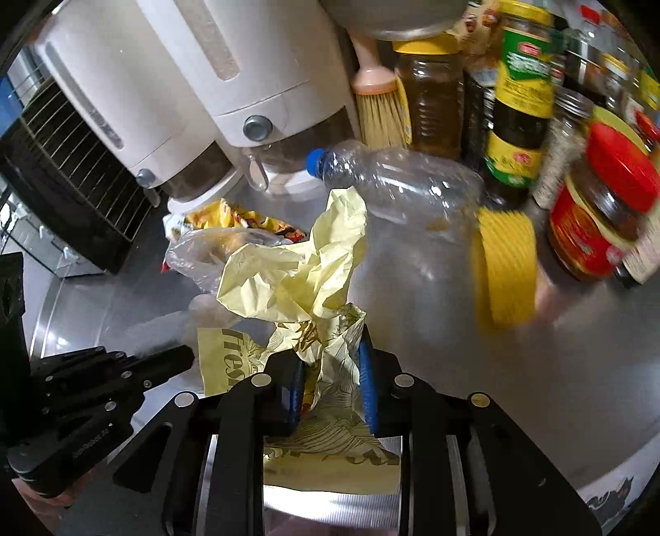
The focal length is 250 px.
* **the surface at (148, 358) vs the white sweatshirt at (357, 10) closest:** Not in frame.
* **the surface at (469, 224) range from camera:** 16.9 centimeters.
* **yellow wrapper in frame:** Yes.
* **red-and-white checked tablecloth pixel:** No red-and-white checked tablecloth in this image.
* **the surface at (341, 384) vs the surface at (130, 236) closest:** The surface at (341, 384).
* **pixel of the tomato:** Tomato not visible.
